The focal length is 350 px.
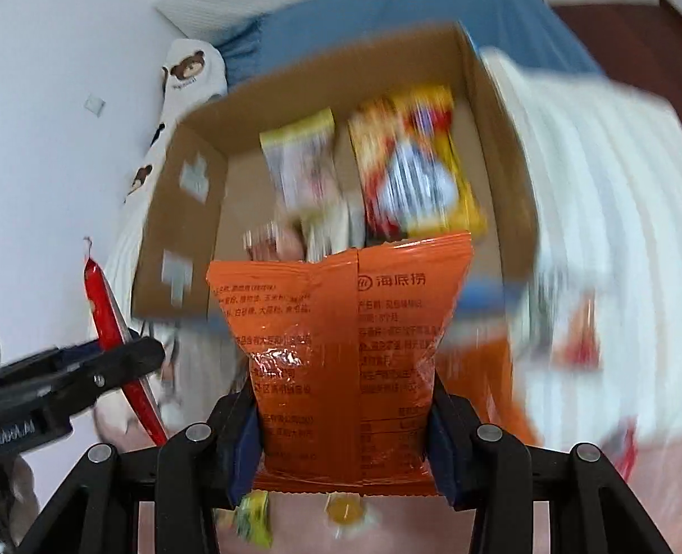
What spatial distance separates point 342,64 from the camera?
270 mm

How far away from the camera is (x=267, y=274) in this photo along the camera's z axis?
0.297 ft

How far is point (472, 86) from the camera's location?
9.76 inches

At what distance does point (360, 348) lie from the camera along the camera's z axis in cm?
8.6

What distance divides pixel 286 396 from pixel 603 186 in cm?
29.3

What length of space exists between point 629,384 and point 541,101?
0.27m

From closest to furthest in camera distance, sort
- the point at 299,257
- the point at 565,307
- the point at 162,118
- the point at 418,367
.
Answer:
1. the point at 418,367
2. the point at 565,307
3. the point at 299,257
4. the point at 162,118

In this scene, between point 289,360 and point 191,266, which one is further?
point 191,266

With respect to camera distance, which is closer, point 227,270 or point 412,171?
point 227,270

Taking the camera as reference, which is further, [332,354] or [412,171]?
[412,171]

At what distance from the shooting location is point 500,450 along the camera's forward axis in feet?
0.21

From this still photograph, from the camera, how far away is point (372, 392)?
8.7 centimetres

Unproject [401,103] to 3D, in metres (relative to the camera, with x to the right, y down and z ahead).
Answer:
(0.055, -0.157, 0.284)

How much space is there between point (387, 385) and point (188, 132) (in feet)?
1.19

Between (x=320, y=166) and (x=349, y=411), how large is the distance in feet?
0.82

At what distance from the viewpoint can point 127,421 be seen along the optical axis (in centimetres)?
39.6

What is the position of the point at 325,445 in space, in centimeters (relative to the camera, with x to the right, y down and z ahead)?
(-0.5, 4.8, 9.1)

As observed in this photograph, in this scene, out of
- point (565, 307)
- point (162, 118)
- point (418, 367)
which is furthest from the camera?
point (162, 118)

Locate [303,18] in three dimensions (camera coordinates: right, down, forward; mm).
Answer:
(-151, -989, 1060)

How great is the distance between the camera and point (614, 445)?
18.8 cm

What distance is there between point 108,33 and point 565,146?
5.152 ft

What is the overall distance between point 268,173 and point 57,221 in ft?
2.88

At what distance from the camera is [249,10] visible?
3.840 feet
